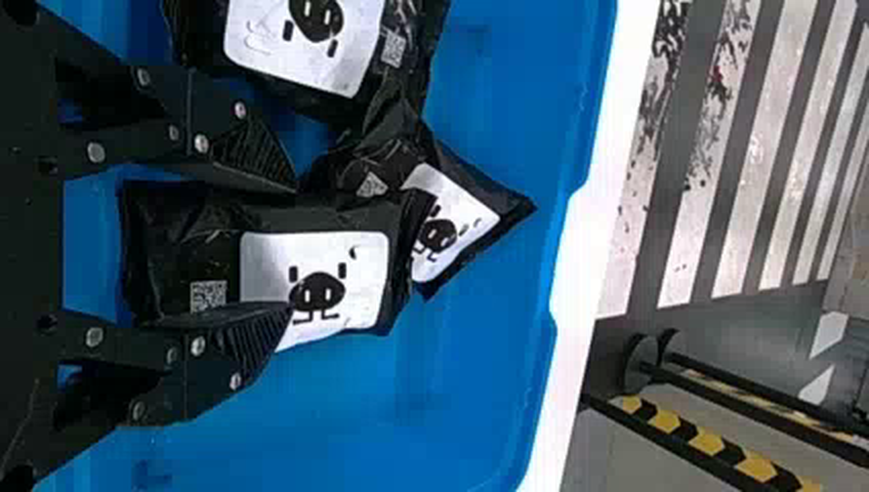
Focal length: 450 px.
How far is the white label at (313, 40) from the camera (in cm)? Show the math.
Physical span ≈ 6.3 cm
Opposite edges: (228, 26), (374, 50)
Apparent span = √((374 − 228)² + (50 − 26)²) = 148 px
Depth = focal length × physical span / apparent span = 450 × 6.3 / 148 = 19.2 cm
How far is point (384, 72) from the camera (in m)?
0.209
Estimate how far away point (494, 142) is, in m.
0.282
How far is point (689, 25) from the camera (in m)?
1.903
